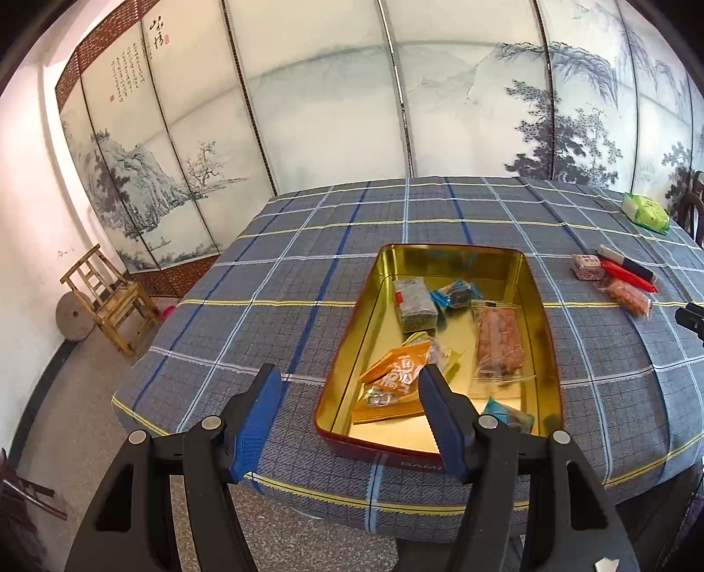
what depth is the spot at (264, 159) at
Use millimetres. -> I'd estimate 848 millimetres.
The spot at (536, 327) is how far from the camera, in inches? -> The spot at (536, 327) sits about 8.5 inches away.
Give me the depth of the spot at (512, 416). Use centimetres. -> Around 16.2 centimetres.
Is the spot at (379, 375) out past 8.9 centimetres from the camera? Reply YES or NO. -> YES
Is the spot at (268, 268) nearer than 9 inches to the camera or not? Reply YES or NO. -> NO
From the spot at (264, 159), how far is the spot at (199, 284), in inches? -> That's roughly 24.5 inches.
